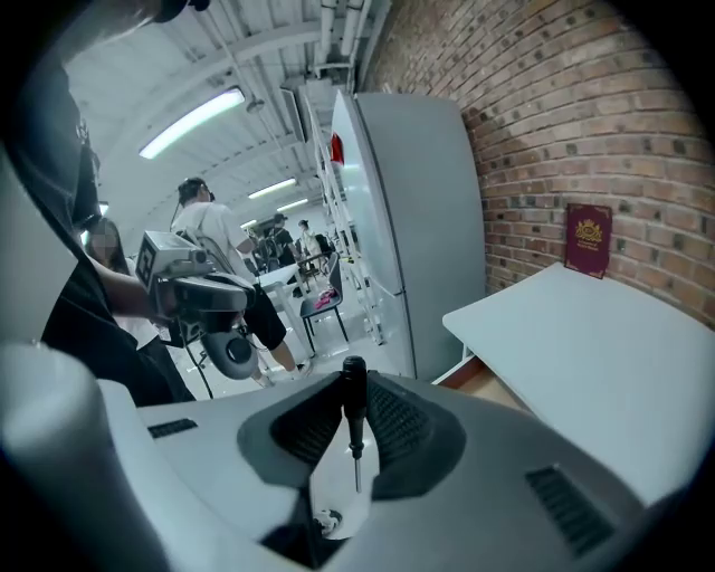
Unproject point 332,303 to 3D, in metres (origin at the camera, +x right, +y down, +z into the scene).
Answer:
(-0.213, 0.156, 1.415)

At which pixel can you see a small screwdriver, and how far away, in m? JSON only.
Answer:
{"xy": [353, 416], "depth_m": 0.100}

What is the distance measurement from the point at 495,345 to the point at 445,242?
0.502m

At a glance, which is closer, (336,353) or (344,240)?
(336,353)

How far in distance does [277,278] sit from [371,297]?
2.532 feet

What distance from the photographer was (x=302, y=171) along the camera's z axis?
2.954 m

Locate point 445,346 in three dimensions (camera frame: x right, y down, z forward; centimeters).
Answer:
(48.8, 34.5, 84.5)

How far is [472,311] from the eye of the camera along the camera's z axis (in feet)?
1.197

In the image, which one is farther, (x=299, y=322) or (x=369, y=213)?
(x=299, y=322)

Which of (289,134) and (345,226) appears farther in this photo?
(289,134)

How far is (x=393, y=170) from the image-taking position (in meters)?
0.530

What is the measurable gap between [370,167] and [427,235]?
335 millimetres

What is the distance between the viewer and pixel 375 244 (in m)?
0.703

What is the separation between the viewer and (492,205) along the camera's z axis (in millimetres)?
624

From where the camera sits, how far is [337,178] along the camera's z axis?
96.9 centimetres

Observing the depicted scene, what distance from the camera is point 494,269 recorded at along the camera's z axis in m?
0.738

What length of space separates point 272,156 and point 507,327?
11.342 ft

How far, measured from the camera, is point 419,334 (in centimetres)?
77.8
